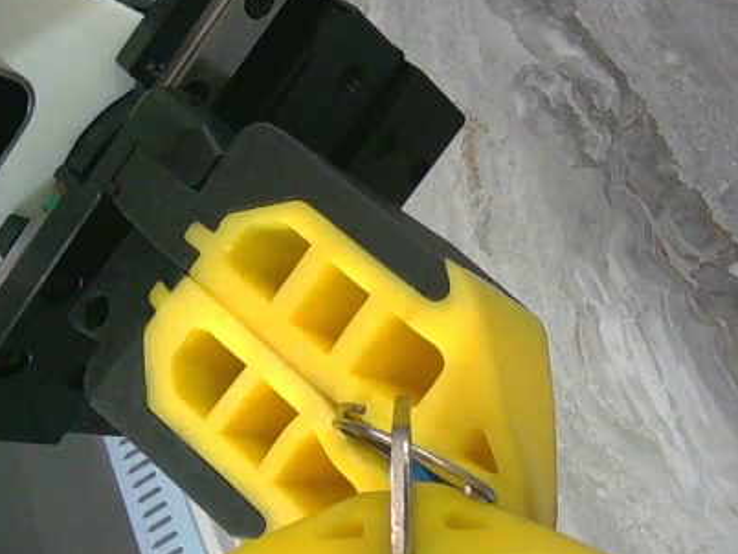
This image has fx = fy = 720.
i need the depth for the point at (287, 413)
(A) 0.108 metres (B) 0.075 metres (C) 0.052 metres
(A) 0.108 metres
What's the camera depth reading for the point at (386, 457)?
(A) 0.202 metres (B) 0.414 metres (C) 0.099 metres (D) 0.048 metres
(C) 0.099 metres
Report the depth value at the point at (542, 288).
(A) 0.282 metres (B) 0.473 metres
(B) 0.473 metres
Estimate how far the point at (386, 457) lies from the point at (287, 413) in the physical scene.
0.018 metres
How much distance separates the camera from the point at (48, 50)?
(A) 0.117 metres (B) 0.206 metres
(A) 0.117 metres
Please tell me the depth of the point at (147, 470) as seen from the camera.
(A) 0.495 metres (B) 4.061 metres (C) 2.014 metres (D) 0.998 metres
(A) 0.495 metres
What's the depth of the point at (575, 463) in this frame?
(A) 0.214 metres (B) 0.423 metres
(B) 0.423 metres
